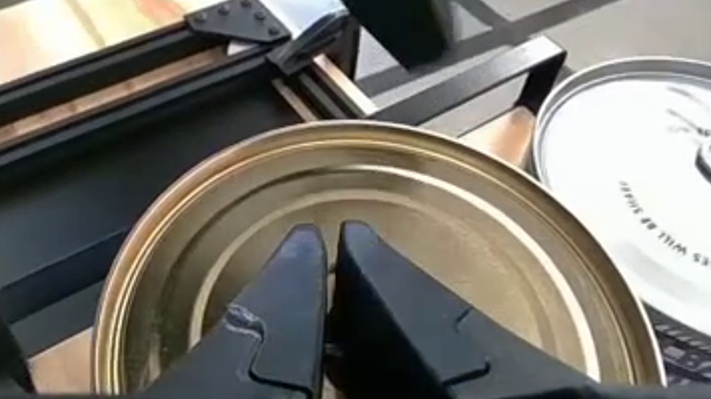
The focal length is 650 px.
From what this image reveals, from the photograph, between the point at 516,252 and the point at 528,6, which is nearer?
the point at 516,252

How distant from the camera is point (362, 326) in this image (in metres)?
0.087

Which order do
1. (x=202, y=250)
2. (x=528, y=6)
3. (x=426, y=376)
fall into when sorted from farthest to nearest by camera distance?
1. (x=528, y=6)
2. (x=202, y=250)
3. (x=426, y=376)

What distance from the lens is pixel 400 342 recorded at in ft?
0.234

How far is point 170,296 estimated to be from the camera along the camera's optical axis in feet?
0.373

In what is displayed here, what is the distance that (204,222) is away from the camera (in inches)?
4.68

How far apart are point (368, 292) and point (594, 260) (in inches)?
2.33

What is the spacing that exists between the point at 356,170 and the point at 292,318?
5.9 cm

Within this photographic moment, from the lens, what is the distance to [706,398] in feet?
0.128

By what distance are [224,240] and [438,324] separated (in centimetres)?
5.7

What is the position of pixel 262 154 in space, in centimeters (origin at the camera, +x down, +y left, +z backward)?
(-0.9, 1.8, -12.5)

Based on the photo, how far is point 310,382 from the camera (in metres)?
0.062

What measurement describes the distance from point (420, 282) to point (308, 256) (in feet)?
0.054

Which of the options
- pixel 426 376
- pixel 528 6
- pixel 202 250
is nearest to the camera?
pixel 426 376

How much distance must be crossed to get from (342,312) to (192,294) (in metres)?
0.033

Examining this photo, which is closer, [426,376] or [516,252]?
[426,376]

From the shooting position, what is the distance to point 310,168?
0.127 meters

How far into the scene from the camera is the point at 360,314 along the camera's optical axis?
0.282 ft

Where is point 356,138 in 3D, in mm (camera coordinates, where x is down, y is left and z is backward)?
(-12, 0, -131)

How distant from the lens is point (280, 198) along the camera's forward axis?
0.409 feet

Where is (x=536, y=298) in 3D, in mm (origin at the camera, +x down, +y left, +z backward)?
(18, -32, -124)

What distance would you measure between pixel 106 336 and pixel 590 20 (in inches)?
75.87
